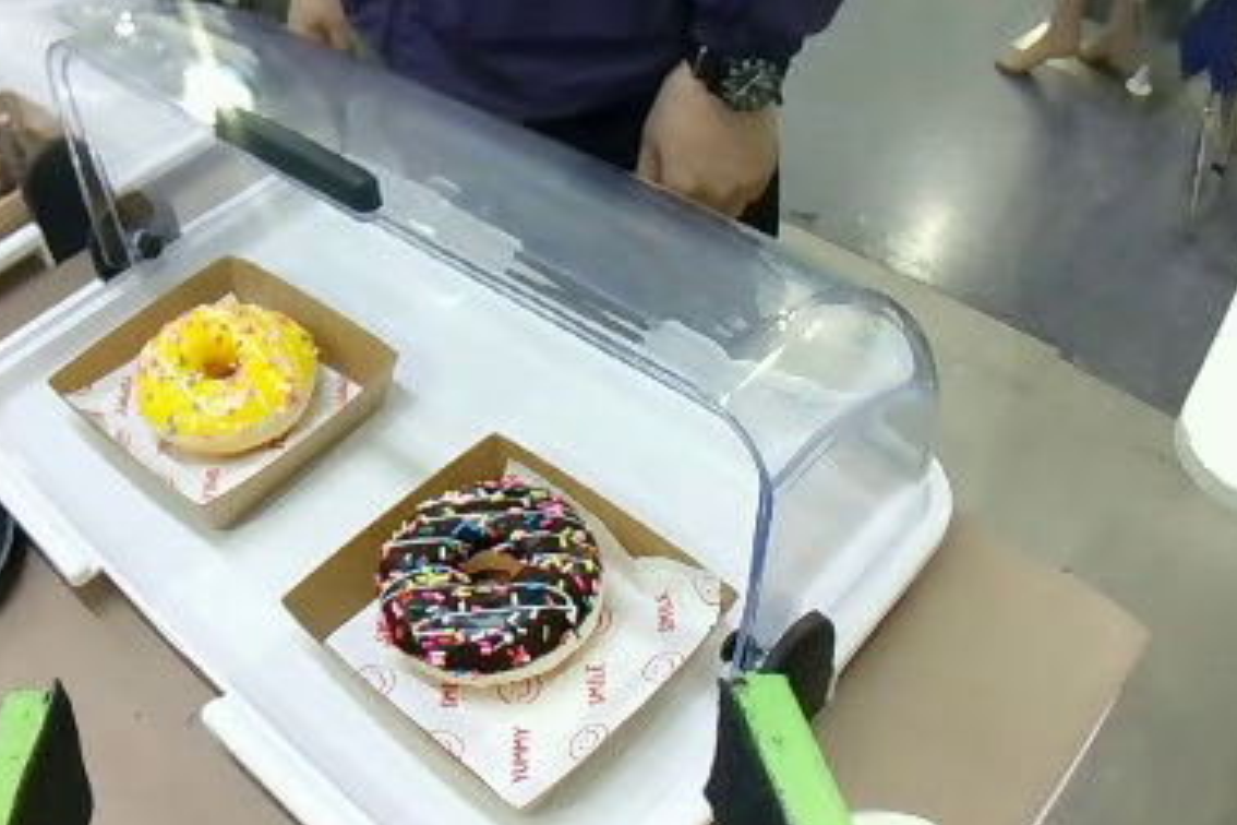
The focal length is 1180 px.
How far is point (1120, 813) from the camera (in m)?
1.173
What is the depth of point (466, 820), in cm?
43.0
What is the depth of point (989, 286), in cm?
189.7
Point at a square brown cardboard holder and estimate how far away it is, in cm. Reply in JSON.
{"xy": [345, 342], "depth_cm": 60.6}
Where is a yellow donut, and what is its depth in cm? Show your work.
Location: (227, 374)
Edge pixels: (135, 378), (315, 378)
Size in pixels = 315 - 135 = 180 px
Real size ≈ 9.5 cm
Depth = focal length * real size / size in pixels = 1180 * 9.5 / 180 = 62.3 cm
